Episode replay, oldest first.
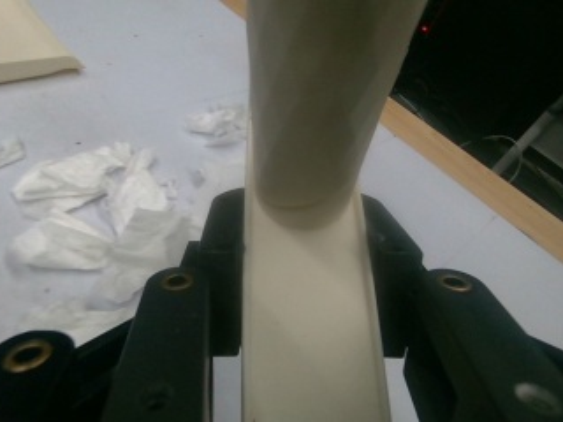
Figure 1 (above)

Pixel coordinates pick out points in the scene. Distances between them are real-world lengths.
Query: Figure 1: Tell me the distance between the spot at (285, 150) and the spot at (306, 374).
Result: 44mm
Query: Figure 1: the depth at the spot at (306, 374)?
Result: 71mm
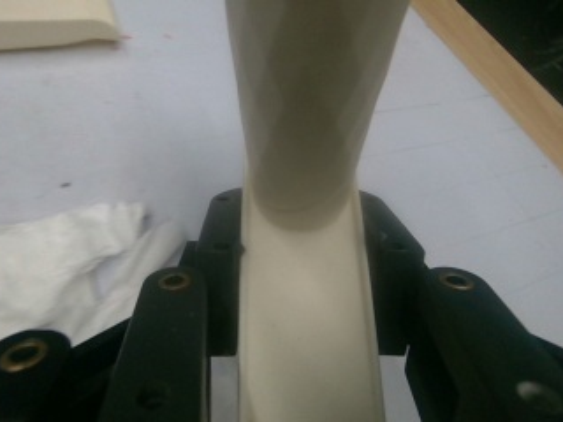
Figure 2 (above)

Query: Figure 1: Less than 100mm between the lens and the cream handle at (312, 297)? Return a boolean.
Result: true
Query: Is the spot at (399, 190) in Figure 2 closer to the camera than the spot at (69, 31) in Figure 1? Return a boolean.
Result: true
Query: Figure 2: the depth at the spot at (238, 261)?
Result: 82mm
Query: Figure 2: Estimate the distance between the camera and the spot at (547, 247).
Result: 208mm
